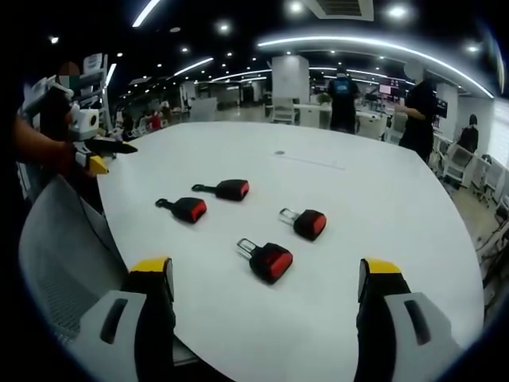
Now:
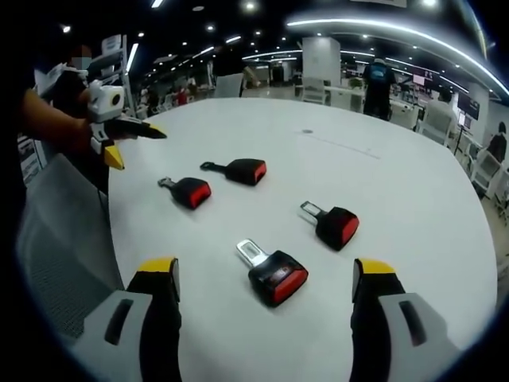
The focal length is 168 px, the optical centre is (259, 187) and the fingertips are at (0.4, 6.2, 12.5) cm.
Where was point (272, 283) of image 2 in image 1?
[268, 264]
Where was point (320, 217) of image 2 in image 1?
[296, 218]
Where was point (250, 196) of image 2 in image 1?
[238, 209]
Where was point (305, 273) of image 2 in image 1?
[290, 256]
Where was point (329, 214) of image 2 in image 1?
[302, 215]
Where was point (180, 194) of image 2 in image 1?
[179, 211]
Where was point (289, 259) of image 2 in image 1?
[277, 247]
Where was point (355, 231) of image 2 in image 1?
[325, 226]
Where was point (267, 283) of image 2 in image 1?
[265, 265]
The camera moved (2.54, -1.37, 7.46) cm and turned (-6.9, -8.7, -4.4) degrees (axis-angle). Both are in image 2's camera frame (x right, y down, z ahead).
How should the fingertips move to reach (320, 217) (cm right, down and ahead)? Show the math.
In image 1: (296, 218)
Lens distortion: small
Corrected for the turn = (296, 218) rotated by (6.9, 8.7, 4.4) degrees = (321, 202)
Disparity in y = 202 - 217 = -15 px
Pixels from centre = 202 - 187 = 15 px
Depth = (focal length * move down - pixels from centre * move ahead) / disparity = (168 * (-1.37) - 15 * 7.46) / (-15) = (-230.16 - 111.9) / (-15) = -342.06 / (-15) = 22.8 cm
Right of the camera ≈ 8.8 cm
Down from the camera ≈ 4.4 cm
From the fingertips = (right, down, depth) - fingertips = (8.8, 4.4, 22.8) - (0.4, 6.2, 12.5) = (8.4, -1.8, 10.3) cm
Between the fingers? no
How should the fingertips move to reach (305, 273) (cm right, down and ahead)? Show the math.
In image 1: (290, 256)
Lens distortion: too large to triangulate
Estimated depth ≈ 15.5 cm
Right of the camera ≈ 4.7 cm
Down from the camera ≈ 9.0 cm
From the fingertips = (right, down, depth) - fingertips = (4.7, 9.0, 15.5) - (0.4, 6.2, 12.5) = (4.3, 2.8, 3.0) cm
Between the fingers? no
